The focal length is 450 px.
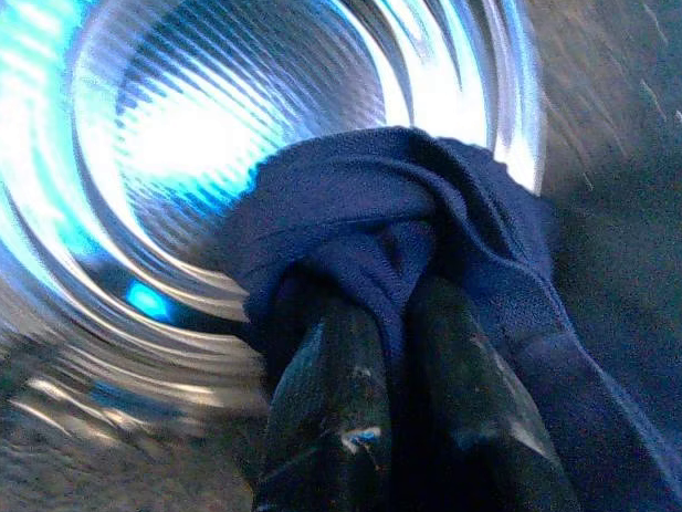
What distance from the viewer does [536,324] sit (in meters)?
0.09

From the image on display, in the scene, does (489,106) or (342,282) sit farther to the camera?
(489,106)

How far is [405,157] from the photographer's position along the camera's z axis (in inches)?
3.74

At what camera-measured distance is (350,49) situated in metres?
0.48

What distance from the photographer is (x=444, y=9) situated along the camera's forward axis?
0.46 m

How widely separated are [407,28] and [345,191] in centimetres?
46.3

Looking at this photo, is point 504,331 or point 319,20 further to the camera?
point 319,20

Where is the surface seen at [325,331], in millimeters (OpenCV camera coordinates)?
(-2, 12, 70)

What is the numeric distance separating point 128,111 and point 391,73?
276 mm

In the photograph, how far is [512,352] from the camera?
0.09 metres

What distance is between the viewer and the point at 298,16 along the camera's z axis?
0.46 metres

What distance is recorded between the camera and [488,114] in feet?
1.51

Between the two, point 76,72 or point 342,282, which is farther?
point 76,72

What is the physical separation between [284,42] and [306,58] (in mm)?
27

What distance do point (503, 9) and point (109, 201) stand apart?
43.1cm

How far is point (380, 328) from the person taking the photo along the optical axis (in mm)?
74

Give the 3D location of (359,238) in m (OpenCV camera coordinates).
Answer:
(0.004, -0.003, 0.084)

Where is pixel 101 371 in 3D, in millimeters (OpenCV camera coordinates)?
(-204, 98, 382)

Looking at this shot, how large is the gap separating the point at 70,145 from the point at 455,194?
0.42 meters

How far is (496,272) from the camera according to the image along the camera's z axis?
88 millimetres

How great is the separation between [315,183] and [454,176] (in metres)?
0.03
